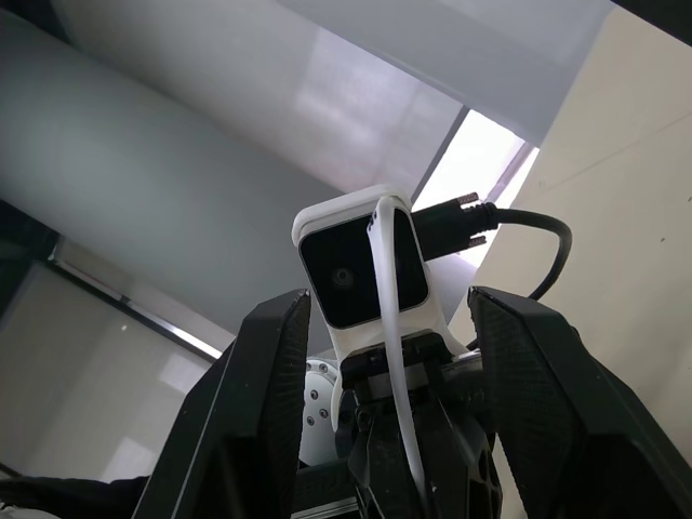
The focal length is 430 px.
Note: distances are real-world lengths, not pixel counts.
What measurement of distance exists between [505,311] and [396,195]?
0.080 metres

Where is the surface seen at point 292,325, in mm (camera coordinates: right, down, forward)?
(-10, 13, 80)

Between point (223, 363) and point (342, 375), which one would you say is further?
point (342, 375)

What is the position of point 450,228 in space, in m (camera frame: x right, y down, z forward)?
(0.040, -0.011, 0.163)

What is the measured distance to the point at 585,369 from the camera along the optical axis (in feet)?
0.211

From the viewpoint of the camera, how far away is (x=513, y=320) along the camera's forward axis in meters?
0.078

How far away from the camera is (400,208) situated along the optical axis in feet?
0.495

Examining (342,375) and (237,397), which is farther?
(342,375)

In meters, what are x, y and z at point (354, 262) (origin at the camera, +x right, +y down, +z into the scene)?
(0.003, 0.002, 0.158)

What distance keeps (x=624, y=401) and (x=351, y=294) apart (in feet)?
0.360

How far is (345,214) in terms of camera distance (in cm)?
15.5

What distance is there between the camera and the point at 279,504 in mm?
67

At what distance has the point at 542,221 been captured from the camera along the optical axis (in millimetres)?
185

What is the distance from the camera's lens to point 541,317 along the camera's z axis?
0.245ft

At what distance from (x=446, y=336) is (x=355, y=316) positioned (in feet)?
0.120

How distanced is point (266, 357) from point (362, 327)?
104mm

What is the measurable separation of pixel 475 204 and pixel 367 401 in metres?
0.086

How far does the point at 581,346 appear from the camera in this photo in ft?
0.224

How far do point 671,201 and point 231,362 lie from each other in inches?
14.05

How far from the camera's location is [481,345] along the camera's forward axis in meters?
0.099
